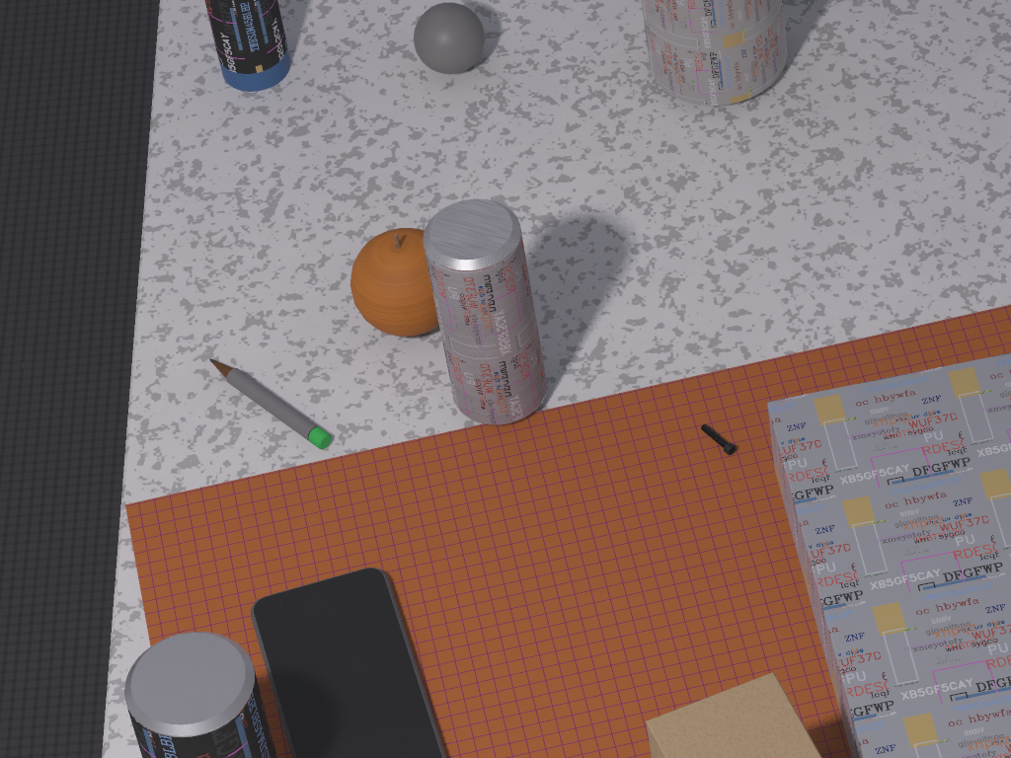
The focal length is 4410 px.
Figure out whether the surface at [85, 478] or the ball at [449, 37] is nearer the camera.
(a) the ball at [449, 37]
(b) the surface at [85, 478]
a
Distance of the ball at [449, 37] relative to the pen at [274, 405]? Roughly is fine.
1 foot.
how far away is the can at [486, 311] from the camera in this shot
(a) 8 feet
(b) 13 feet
a
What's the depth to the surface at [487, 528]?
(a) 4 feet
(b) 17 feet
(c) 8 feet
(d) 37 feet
c
